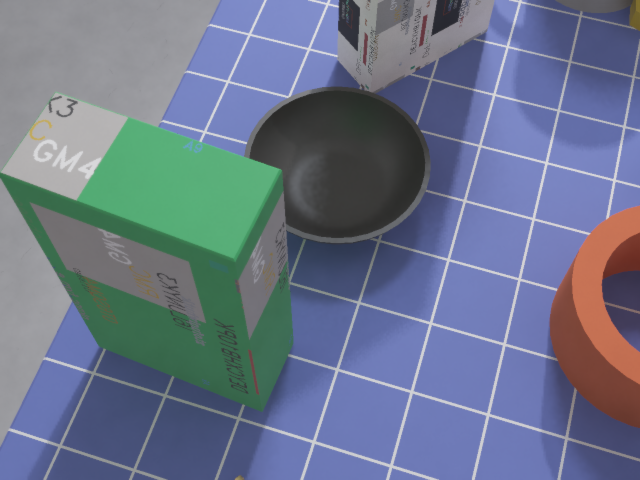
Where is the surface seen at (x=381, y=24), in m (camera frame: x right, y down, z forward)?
(0.034, -0.119, 0.490)

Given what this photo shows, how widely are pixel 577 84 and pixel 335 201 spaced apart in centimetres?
17.4

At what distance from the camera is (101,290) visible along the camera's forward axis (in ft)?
1.26

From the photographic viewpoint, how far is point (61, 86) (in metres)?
1.59

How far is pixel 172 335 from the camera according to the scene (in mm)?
399

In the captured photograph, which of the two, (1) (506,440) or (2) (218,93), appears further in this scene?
(2) (218,93)

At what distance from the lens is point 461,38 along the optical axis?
21.86 inches

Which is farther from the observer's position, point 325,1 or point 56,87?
point 56,87

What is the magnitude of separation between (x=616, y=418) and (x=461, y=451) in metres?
0.08

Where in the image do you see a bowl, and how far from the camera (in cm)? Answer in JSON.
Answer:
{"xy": [343, 163], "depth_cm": 51.6}

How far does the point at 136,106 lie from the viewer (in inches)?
61.71

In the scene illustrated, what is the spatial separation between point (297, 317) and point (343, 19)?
17.8 cm

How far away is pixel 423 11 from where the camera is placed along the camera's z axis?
50.6 cm

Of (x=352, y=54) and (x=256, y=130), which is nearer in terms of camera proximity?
(x=256, y=130)

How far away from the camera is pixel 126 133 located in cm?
32.7

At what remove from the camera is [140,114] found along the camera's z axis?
1.56m

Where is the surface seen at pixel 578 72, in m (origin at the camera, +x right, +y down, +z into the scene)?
(0.161, -0.104, 0.553)

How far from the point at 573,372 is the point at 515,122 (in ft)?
0.54
